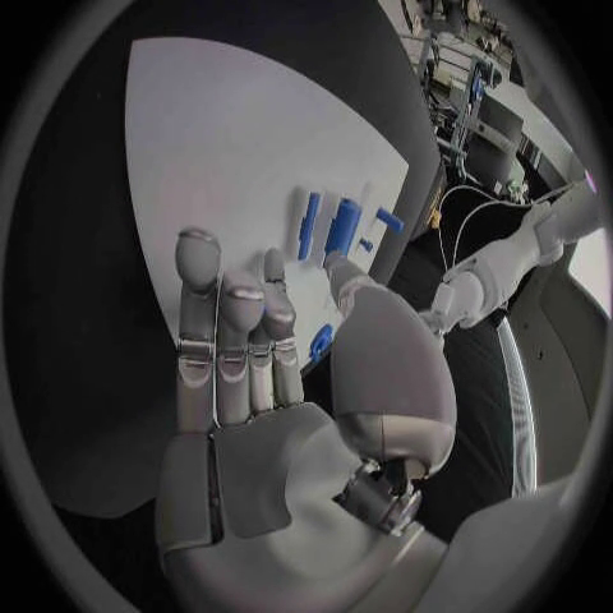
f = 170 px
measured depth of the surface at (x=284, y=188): 0.121 m
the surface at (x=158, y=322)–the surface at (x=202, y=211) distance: 0.074 m
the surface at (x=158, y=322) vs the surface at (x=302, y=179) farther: the surface at (x=302, y=179)
